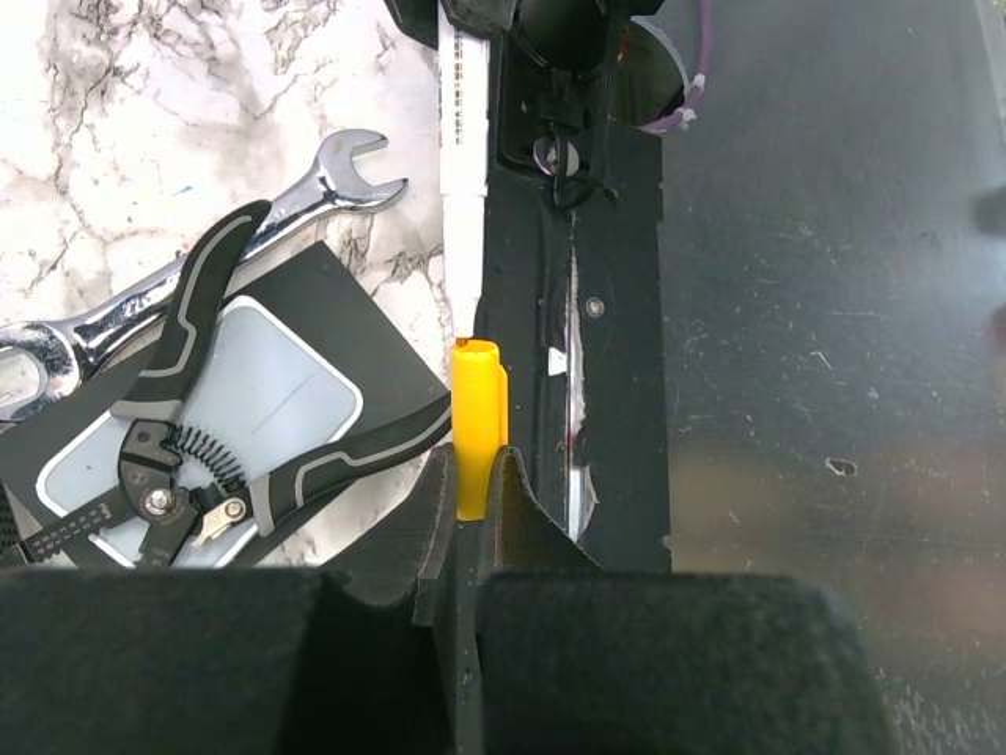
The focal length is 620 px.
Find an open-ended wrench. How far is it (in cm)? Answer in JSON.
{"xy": [68, 349], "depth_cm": 25.7}
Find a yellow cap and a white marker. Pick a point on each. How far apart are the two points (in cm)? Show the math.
Yellow cap: at (480, 397), depth ≈ 13.7 cm
White marker: at (462, 51), depth ≈ 11.8 cm
Difference across the image ≈ 6.7 cm
Depth difference = 13.7 - 11.8 = 1.9 cm
Distance = √(difference across the image² + depth difference²) = √(6.7² + 1.9²) = 7.0 cm
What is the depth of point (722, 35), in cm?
46.8
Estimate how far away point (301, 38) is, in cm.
34.2
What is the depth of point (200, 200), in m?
0.30
